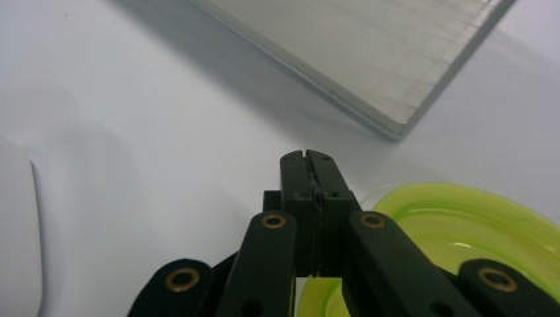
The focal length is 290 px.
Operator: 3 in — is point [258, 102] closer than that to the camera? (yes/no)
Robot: no
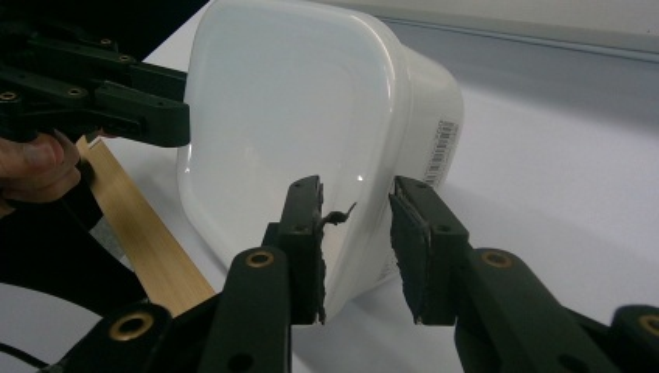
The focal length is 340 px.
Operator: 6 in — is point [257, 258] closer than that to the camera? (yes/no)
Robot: yes
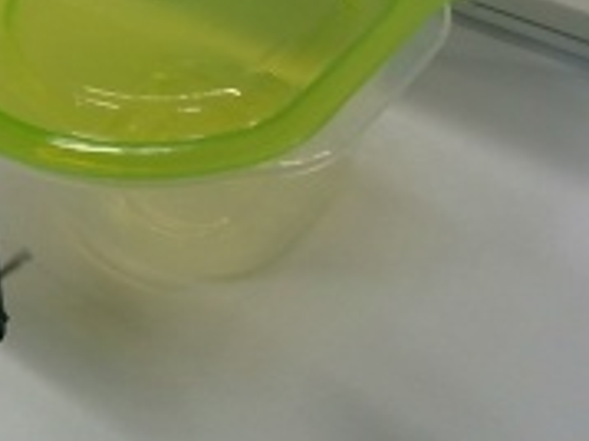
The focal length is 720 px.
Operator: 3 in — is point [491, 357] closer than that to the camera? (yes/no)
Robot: no
